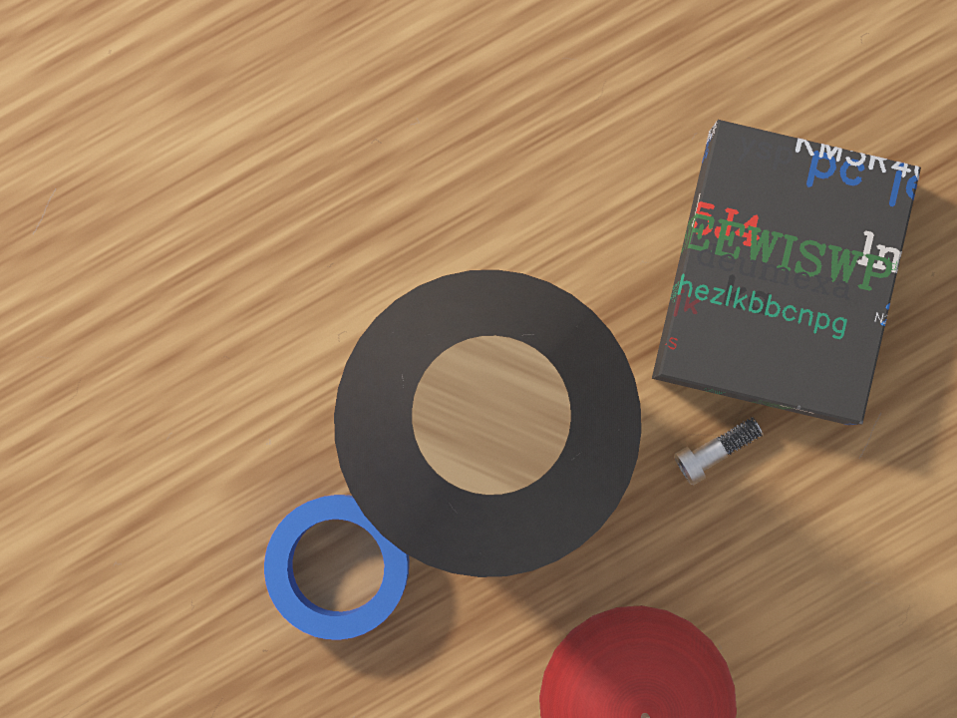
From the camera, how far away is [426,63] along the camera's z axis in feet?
2.232

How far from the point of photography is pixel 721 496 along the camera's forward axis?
2.210ft

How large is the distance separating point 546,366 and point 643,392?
30.4 centimetres

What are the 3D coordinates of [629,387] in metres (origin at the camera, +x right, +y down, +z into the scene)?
(0.037, 0.007, 0.484)

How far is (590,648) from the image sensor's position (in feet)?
2.046

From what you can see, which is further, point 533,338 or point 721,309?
point 721,309

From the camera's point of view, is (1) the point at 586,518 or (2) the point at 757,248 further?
(2) the point at 757,248

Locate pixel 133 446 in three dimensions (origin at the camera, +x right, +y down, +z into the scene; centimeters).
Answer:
(-11.8, 3.0, 67.4)

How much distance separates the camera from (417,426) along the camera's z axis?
374mm

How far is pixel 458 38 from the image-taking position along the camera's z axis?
0.681 m

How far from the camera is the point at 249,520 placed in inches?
26.50

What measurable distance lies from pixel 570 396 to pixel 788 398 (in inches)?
8.60

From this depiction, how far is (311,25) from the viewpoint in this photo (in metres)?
0.681

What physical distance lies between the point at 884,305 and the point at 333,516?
194 mm

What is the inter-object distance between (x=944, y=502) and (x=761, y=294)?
99mm

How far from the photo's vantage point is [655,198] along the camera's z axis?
0.678 metres
